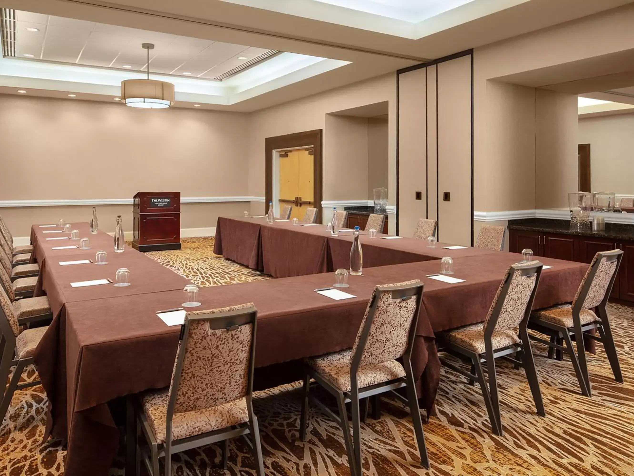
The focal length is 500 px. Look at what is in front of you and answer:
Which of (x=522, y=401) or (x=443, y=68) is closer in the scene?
(x=522, y=401)

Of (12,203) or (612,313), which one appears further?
(12,203)

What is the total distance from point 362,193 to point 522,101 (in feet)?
13.1

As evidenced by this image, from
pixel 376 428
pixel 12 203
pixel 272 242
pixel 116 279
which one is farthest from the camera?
pixel 12 203

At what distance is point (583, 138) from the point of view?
7954 millimetres

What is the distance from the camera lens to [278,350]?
8.06 ft

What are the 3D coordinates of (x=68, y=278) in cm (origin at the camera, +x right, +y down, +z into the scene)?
(-168, 27, 334)

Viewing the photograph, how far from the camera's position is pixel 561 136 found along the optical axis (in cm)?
732

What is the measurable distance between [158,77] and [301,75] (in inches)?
137

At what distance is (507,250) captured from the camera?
6.84 metres

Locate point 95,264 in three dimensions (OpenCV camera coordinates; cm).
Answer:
(-176, 21, 393)

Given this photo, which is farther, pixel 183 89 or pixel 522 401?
pixel 183 89

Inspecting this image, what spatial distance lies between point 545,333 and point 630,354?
1.05 m

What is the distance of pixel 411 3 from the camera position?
20.3ft

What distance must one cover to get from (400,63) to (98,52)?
5.05 meters

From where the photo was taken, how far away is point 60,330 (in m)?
2.56

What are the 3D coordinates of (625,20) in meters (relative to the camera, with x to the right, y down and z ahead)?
(3.08, -2.16, 5.07)

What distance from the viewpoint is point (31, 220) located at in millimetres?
10336

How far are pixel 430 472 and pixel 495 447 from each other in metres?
0.44

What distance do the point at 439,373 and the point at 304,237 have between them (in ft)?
11.8

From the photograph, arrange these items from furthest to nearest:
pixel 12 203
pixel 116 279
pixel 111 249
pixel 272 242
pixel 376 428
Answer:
pixel 12 203 > pixel 272 242 > pixel 111 249 > pixel 116 279 > pixel 376 428

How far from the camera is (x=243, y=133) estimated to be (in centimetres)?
1264

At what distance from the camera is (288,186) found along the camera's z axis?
37.0 feet
